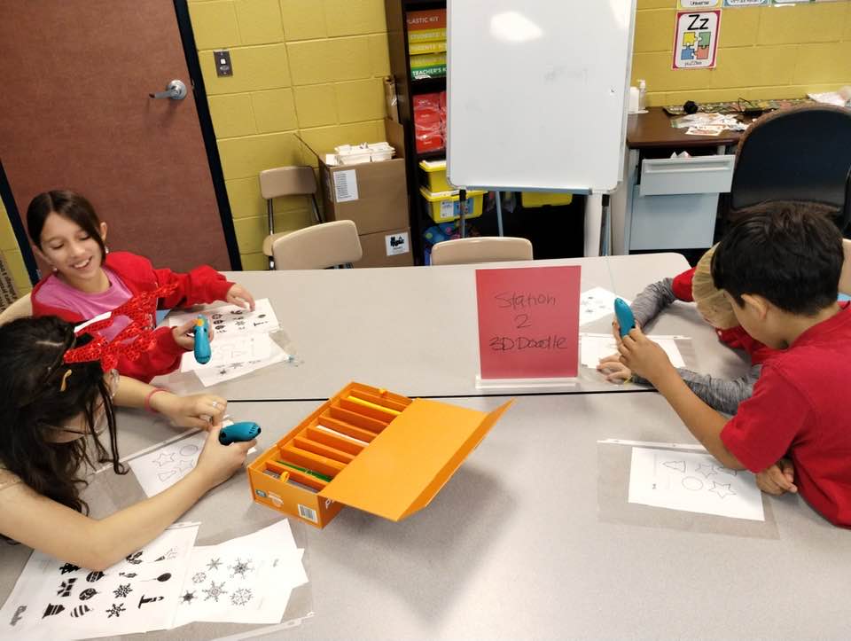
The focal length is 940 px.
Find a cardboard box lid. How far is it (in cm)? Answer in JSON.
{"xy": [411, 458], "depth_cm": 153.5}
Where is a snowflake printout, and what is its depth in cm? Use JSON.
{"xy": [242, 578], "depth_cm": 146.1}
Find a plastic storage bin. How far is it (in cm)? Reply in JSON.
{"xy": [451, 204], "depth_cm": 383.4}
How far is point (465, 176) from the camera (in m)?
3.264
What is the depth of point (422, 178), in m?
3.892
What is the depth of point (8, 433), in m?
1.440
